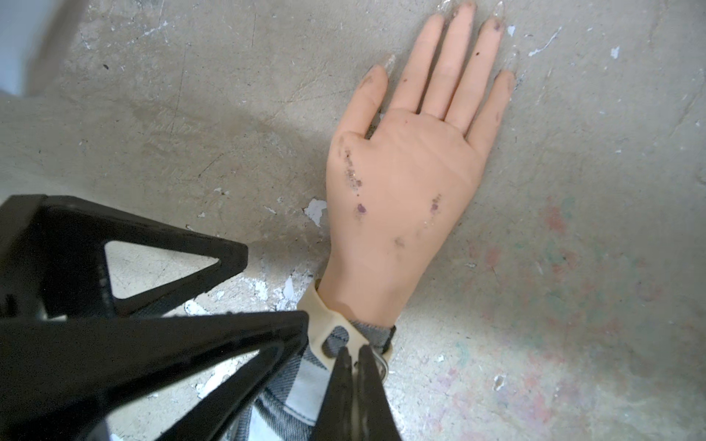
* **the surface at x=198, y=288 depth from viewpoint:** 14 cm
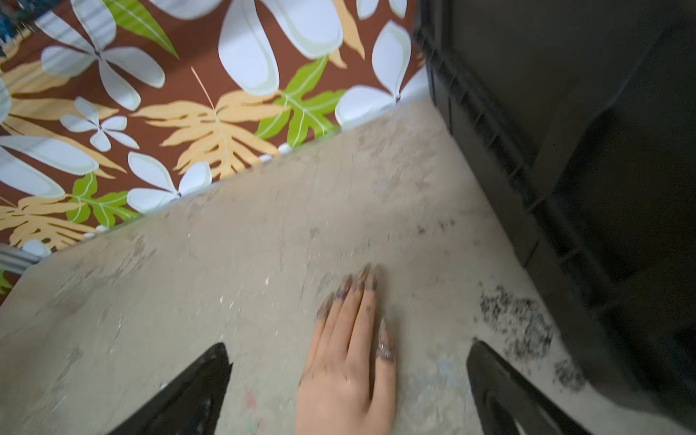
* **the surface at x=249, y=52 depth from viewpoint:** 37 cm
